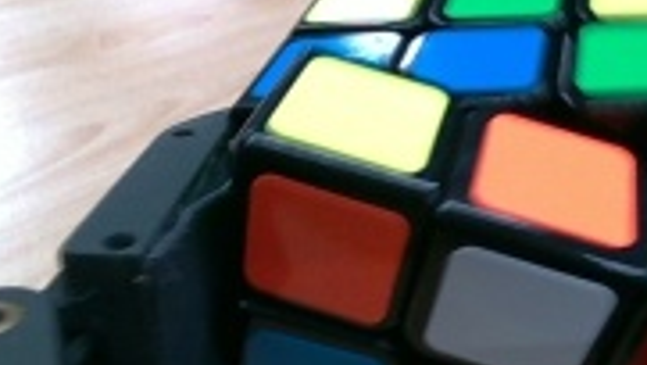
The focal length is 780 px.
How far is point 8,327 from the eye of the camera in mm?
72

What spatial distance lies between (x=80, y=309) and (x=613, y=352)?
5.2 cm

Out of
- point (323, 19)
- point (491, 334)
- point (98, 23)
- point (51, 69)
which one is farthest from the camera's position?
point (98, 23)

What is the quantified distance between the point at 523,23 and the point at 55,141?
26.1cm

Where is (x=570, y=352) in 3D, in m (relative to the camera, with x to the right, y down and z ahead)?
(0.025, 0.017, 0.078)

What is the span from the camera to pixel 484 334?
0.080 m

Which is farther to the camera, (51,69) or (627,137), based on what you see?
(51,69)

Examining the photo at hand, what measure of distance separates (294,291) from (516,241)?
0.026 meters

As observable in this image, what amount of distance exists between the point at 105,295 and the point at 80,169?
250 mm

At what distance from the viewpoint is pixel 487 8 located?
11.0 cm

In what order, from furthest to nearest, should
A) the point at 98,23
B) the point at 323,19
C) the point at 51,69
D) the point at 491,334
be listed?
the point at 98,23 → the point at 51,69 → the point at 323,19 → the point at 491,334

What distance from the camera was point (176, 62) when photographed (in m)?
0.384

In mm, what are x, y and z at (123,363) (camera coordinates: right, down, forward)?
(-19, 18, 79)

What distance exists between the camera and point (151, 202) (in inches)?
3.27

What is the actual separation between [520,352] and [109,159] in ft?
0.872

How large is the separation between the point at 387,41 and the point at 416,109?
1.7 cm

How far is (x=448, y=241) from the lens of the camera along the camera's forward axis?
0.251ft

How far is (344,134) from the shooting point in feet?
0.269

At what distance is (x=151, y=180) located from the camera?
87 mm

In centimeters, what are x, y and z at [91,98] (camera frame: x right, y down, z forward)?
(-10.1, -3.7, 35.3)

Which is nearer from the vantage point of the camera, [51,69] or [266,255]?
[266,255]

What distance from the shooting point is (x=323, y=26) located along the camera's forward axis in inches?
4.22

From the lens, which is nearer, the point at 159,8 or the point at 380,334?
the point at 380,334
